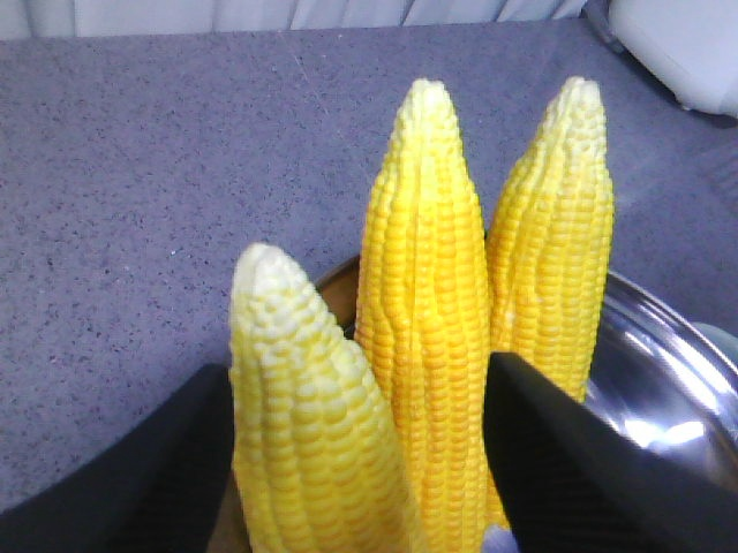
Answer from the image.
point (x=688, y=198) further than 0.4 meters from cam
yes

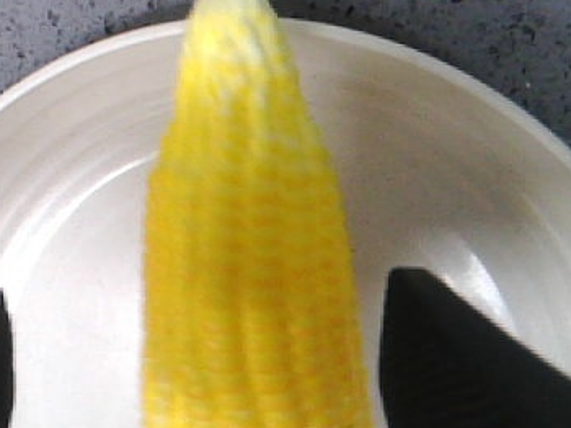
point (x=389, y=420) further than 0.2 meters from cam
no

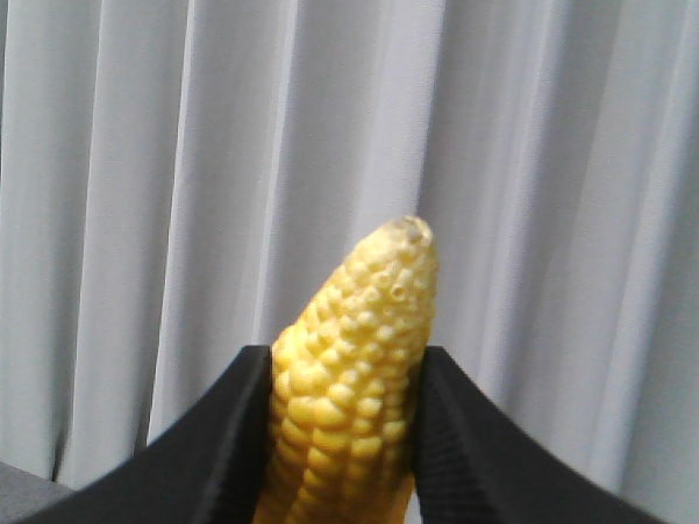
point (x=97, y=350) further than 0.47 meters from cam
yes

